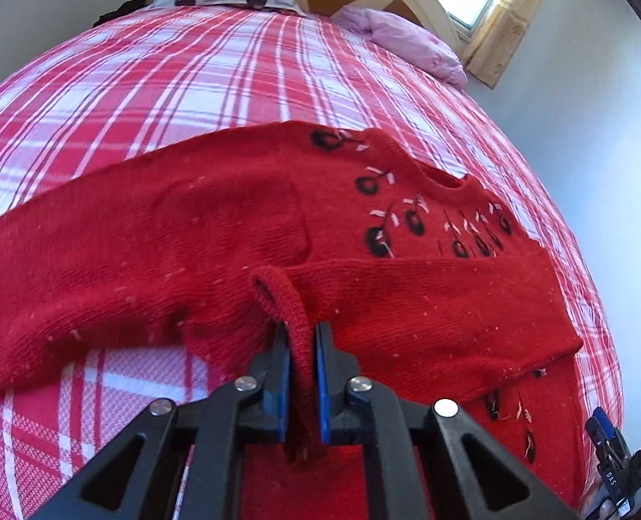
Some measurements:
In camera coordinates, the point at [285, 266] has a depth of 152 millimetres.
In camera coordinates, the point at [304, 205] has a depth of 180 millimetres.
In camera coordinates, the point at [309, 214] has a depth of 178 millimetres.
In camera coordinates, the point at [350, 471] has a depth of 103 millimetres.
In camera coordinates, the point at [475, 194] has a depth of 291 millimetres.
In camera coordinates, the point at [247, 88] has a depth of 259 millimetres.
